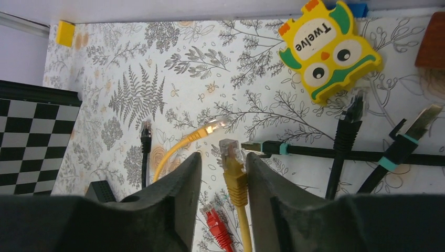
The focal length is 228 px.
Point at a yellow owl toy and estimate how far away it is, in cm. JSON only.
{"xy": [328, 50], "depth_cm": 15.5}
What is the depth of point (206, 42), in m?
0.254
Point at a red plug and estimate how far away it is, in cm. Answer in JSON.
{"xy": [218, 226], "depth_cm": 21.9}
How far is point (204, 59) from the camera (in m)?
0.255
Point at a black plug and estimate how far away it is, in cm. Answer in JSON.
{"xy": [145, 131], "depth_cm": 30.7}
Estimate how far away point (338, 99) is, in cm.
16.7
